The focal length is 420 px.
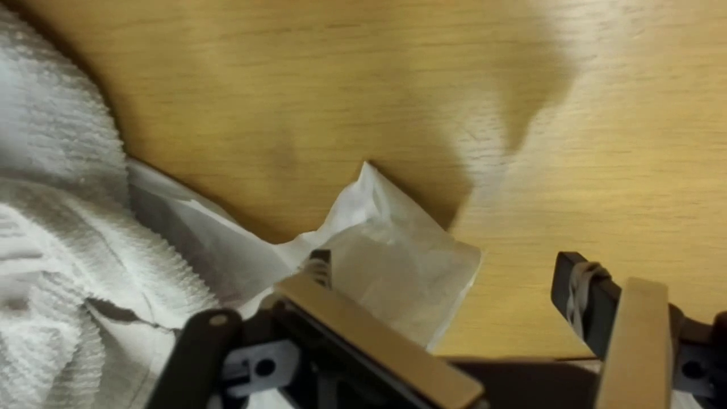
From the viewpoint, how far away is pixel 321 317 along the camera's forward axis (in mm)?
102

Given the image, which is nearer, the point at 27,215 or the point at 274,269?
the point at 27,215

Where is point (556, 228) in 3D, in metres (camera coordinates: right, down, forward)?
(0.099, 0.011, 0.216)

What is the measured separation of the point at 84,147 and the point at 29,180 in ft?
0.09

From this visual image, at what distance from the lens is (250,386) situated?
108 mm

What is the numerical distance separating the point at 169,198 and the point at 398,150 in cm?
12.6

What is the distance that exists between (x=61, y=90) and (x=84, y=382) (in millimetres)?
157

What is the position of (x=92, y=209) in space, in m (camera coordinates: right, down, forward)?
(-0.124, 0.001, 0.189)

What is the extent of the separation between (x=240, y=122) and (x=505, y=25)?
0.391 ft

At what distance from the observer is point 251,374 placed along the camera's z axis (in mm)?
107

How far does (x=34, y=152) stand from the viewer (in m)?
0.18

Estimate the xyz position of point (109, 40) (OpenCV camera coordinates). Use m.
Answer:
(-0.105, -0.069, 0.171)

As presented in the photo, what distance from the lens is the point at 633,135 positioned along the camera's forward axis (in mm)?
177

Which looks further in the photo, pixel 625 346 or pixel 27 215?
pixel 27 215

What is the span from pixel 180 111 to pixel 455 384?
0.17m

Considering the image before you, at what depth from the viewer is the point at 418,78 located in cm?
17.0

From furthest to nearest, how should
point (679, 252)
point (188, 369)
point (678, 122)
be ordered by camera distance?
point (679, 252) → point (678, 122) → point (188, 369)

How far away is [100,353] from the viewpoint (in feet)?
0.76

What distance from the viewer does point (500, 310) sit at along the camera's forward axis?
0.868 ft

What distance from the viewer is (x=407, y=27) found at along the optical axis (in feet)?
0.52

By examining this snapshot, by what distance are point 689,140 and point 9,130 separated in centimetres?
28.6

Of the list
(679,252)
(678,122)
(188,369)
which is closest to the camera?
(188,369)

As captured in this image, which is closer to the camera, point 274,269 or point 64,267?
point 64,267
